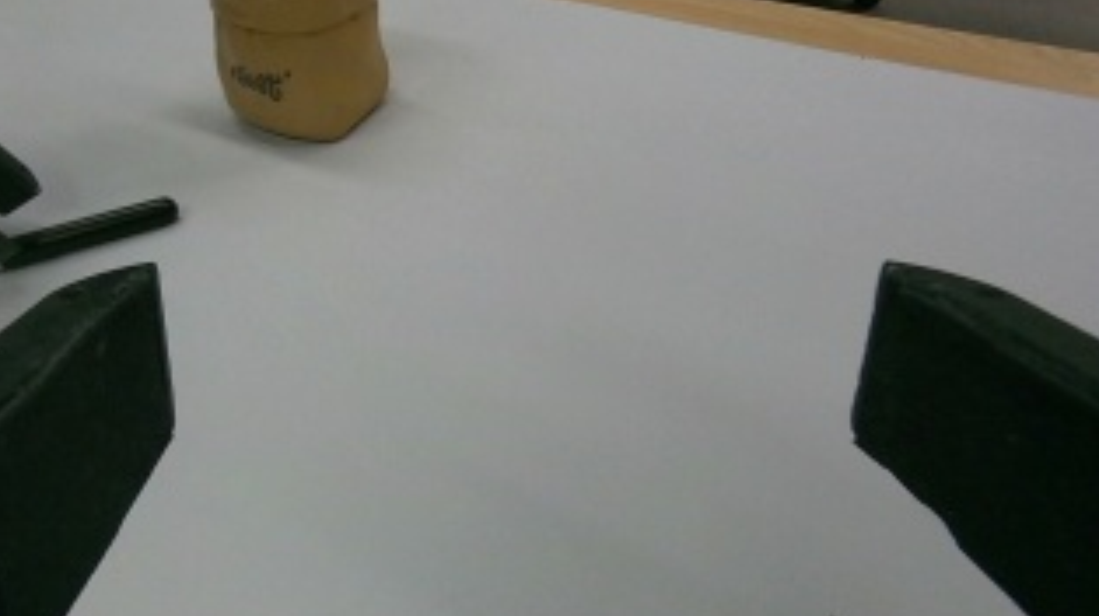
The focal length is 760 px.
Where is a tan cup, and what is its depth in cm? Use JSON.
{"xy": [302, 61], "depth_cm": 34.2}
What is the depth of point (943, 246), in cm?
28.6
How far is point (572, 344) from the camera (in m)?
0.264
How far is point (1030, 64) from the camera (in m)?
0.411
